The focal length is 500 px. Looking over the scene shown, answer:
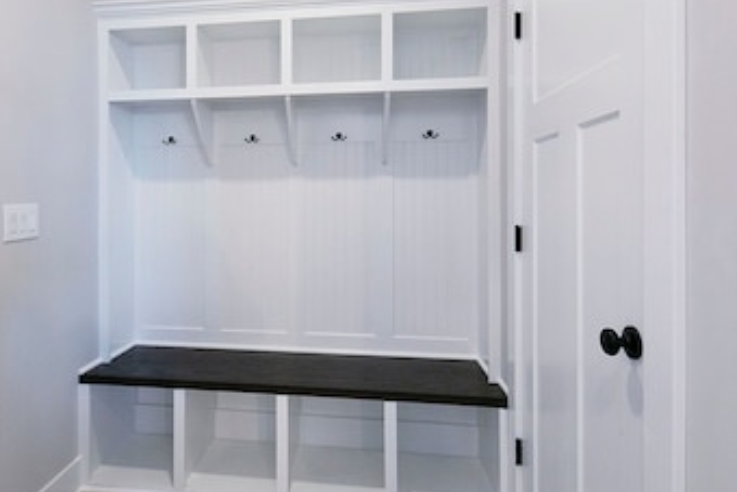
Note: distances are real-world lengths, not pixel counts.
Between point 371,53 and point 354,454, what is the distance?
6.11 feet

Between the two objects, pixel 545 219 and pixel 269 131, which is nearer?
pixel 545 219

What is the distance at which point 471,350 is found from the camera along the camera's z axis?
2389 millimetres

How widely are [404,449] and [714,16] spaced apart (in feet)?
7.00

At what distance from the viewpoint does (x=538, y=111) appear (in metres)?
1.60

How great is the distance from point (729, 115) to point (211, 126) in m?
1.99

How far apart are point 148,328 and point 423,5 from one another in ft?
6.35

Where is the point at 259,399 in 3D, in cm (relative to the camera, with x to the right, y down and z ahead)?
(-56, 74, 244)

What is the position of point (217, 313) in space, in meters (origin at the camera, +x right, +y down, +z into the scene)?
(-0.76, 0.32, 2.37)

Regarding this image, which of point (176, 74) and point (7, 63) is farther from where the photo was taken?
point (176, 74)

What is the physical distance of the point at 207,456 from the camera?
2.29 meters

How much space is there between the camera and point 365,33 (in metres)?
2.24

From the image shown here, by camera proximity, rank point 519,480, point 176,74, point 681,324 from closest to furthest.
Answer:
point 681,324
point 519,480
point 176,74

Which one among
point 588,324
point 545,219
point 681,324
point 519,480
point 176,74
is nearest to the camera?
point 681,324

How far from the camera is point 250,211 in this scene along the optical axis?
2.35 m

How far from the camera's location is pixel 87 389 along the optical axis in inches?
77.6

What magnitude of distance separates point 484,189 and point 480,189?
0.11 feet

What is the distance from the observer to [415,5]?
1987 millimetres

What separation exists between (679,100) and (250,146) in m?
1.79

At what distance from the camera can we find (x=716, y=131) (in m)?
0.85

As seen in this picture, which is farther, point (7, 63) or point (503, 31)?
point (503, 31)

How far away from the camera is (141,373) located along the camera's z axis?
1.98m

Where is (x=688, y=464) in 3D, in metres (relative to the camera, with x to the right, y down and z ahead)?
(0.52, 0.36, 0.96)
